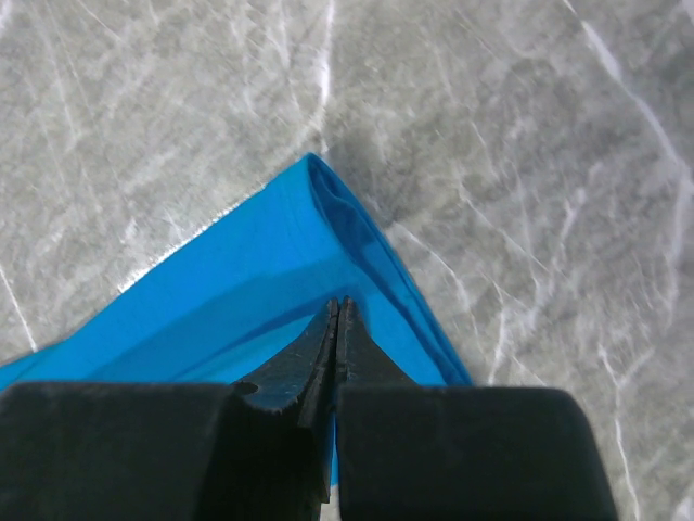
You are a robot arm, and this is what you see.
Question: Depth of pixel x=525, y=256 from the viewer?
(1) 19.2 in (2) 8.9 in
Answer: 2

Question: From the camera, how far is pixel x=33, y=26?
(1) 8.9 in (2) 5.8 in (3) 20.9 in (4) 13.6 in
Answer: 1

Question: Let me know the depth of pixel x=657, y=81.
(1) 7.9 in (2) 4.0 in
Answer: 1

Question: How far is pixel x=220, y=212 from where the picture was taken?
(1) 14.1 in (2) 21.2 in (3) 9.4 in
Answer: 3

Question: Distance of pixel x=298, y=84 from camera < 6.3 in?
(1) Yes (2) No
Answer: 2

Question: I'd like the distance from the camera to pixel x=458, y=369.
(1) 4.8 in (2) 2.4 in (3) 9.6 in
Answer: 3

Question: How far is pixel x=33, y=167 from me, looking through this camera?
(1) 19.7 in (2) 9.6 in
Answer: 2

